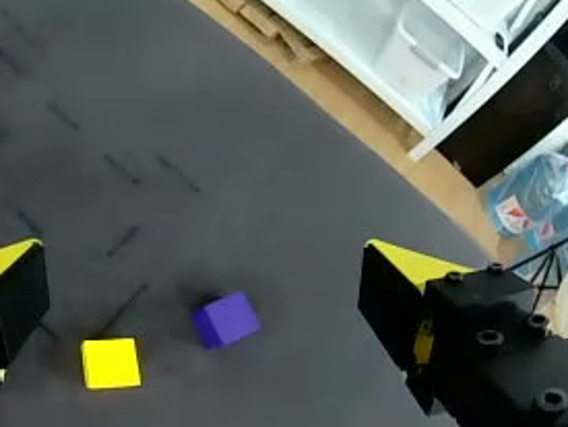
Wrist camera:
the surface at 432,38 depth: 147.0 cm
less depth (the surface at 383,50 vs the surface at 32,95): The surface at 32,95
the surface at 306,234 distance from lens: 38.3 cm
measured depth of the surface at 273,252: 35.9 cm
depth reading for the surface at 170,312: 29.9 cm
